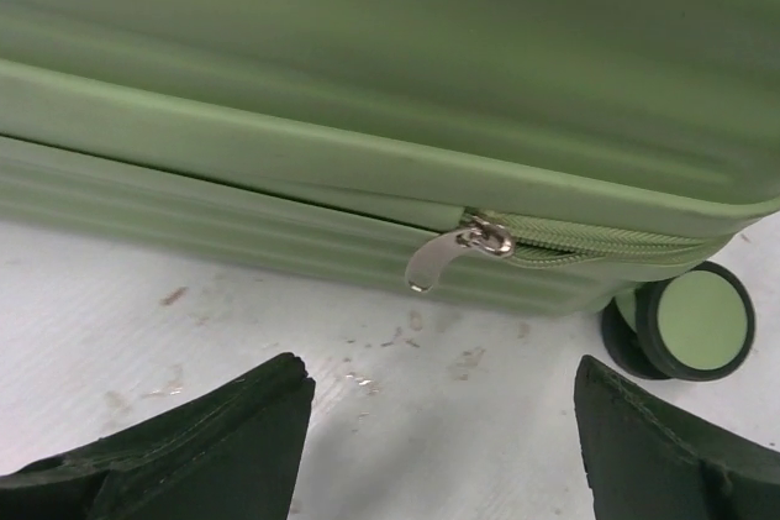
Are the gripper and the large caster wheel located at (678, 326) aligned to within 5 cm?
No
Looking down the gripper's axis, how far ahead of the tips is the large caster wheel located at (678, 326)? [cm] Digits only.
6.1
